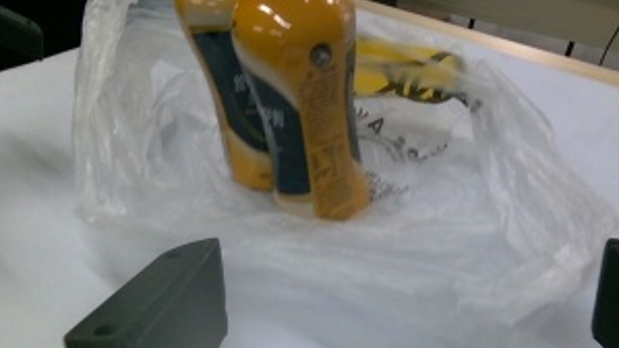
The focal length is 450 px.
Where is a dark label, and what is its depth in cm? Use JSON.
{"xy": [212, 40], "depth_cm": 23.8}
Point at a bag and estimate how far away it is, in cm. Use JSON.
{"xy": [470, 247], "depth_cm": 26.2}
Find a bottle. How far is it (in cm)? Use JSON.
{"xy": [292, 27], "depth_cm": 19.3}
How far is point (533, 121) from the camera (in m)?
0.262
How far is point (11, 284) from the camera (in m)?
0.264
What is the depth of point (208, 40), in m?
0.238
